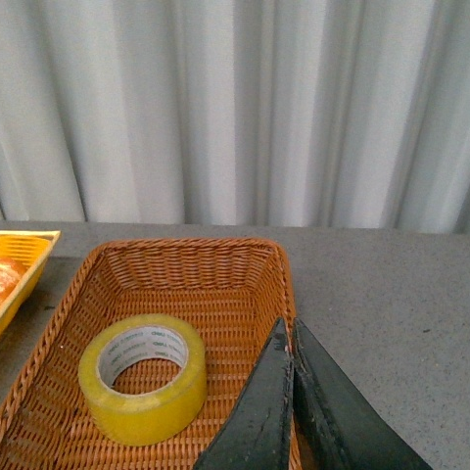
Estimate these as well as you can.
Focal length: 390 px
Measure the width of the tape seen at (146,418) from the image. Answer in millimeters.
102 millimeters
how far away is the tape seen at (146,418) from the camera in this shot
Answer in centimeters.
31.2 centimeters
